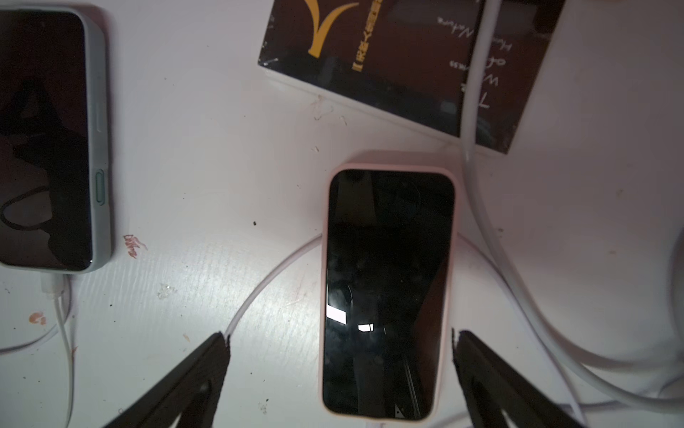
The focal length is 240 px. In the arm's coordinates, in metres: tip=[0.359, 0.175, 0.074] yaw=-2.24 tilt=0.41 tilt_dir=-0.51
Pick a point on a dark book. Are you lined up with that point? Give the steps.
Dark book: pixel (388, 55)
Where the gripper would land: (344, 296)
Error right in the image ≈ 0.024 m
Error up in the image ≈ 0.125 m
Image right, in the arm's axes = (cos(yaw), sin(yaw)) = (cos(-2.24), sin(-2.24)) = (-0.620, -0.784)
Image up, in the arm's axes = (-sin(yaw), cos(yaw)) = (0.784, -0.620)
Move = error right · image right + error up · image up = 0.024 · (-0.620, -0.784) + 0.125 · (0.784, -0.620) = (0.083, -0.096) m
Goal = tip + move = (0.359, 0.175) + (0.083, -0.096) = (0.442, 0.079) m
Distance to move = √(0.083² + (-0.096)²) = 0.127 m
Lined up (within 0.02 m)? 0.127 ≥ 0.02, so no
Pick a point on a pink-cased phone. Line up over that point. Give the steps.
Pink-cased phone: pixel (388, 293)
Where the gripper would land: (344, 296)
Error right in the image ≈ 0.027 m
Error up in the image ≈ 0.002 m
Image right, in the arm's axes = (cos(yaw), sin(yaw)) = (cos(-2.24), sin(-2.24)) = (-0.620, -0.784)
Image up, in the arm's axes = (-sin(yaw), cos(yaw)) = (0.784, -0.620)
Move = error right · image right + error up · image up = 0.027 · (-0.620, -0.784) + 0.002 · (0.784, -0.620) = (-0.015, -0.022) m
Goal = tip + move = (0.359, 0.175) + (-0.015, -0.022) = (0.344, 0.153) m
Distance to move = √((-0.015)² + (-0.022)²) = 0.027 m
Lined up before moving (within 0.02 m)? 0.027 ≥ 0.02, so no
